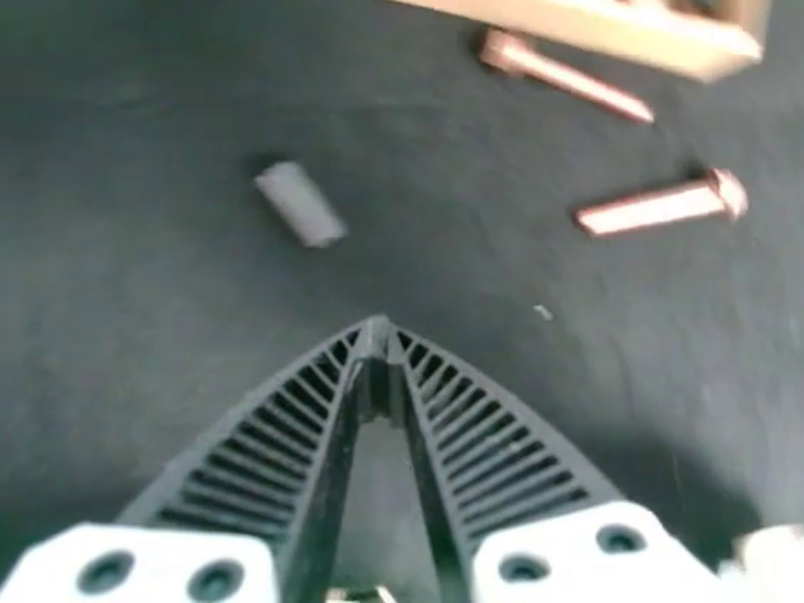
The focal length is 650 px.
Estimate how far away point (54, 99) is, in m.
0.264
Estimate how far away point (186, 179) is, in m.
0.270
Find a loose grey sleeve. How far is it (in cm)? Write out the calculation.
Position in the image: (299, 202)
Opposite edges: (271, 166), (330, 245)
Span in the image = √((330 - 271)² + (245 - 166)²) = 99 px
Physical span ≈ 4.0 cm
Depth = focal length × physical span / span in the image = 650 × 4.0 / 99 = 26.3 cm
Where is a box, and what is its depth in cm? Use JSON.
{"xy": [571, 30], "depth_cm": 28.5}
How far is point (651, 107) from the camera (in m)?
0.295
